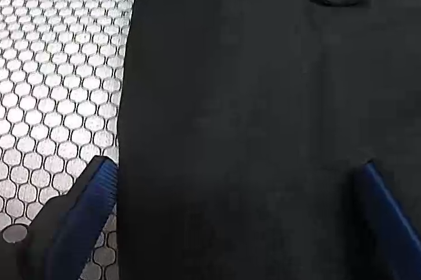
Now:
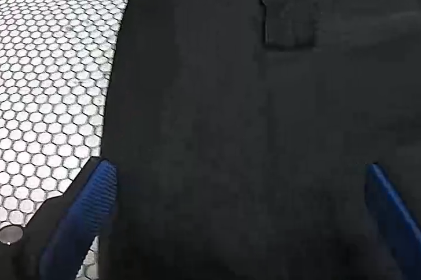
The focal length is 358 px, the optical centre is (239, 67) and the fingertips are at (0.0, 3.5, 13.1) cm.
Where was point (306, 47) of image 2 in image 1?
[356, 6]
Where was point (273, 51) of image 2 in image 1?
[321, 6]
